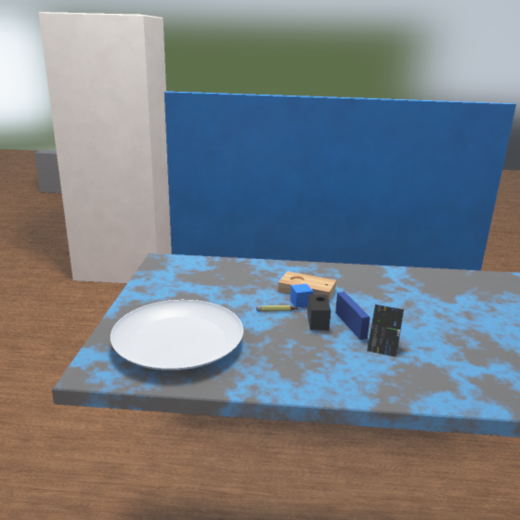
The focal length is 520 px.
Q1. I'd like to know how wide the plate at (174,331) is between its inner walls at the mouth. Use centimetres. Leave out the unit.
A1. 21.7

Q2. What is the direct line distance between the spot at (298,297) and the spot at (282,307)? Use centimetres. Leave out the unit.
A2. 3.7

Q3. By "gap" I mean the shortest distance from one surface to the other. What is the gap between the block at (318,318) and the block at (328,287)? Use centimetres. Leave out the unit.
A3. 5.1

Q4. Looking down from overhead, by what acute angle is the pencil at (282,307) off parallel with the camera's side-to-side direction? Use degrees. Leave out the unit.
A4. 4

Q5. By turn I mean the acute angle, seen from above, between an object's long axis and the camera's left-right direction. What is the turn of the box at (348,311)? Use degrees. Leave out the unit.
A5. 73

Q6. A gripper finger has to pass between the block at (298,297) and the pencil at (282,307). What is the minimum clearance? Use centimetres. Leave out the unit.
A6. 0.6

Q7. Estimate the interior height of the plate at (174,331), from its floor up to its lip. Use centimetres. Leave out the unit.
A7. 1.9

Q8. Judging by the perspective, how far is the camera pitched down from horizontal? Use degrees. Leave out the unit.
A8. 23

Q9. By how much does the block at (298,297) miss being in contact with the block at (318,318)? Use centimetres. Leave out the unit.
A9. 2.5

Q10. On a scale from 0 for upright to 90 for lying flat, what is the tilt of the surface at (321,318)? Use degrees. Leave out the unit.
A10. 0

